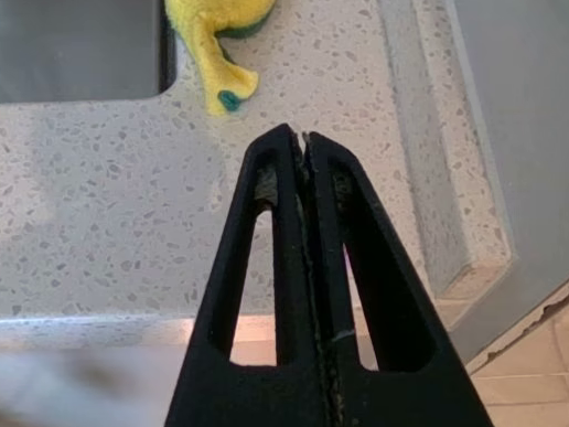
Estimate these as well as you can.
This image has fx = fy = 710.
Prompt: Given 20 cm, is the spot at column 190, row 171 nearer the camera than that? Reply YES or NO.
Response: NO

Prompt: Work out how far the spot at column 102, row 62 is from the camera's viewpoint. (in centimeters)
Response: Depth: 57.5 cm.

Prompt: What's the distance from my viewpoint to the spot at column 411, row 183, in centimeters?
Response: The camera is 31.1 cm from the spot at column 411, row 183.

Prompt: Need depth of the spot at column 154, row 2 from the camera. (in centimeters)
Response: Looks like 60.8 cm.

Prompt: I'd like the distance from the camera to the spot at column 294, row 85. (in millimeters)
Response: Estimated at 326 mm.

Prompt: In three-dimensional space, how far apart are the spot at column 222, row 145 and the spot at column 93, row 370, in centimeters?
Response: 14.5 cm

